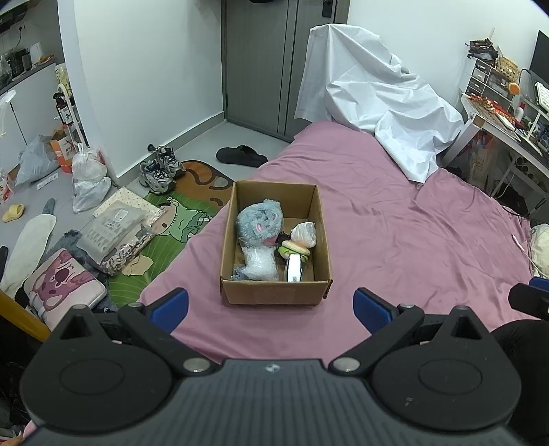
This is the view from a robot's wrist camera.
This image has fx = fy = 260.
how far is the grey-blue plush toy seen at (259, 221) from the cardboard box seen at (275, 292) in real life
In mm, please. No need to be exact.
130 mm

how far is the pink bed sheet seen at (395, 233) from pixel (319, 263) in real life
In mm, please. No need to be exact.
212 mm

how far is pixel (422, 109) from the green mat seen at (175, 223) in real life
In mm, please. No need to be exact.
1085 mm

how far is the burger-shaped soft toy seen at (295, 249) from the white sheet seen at (374, 103) in real life
In mm, please. No need to be exact.
707 mm

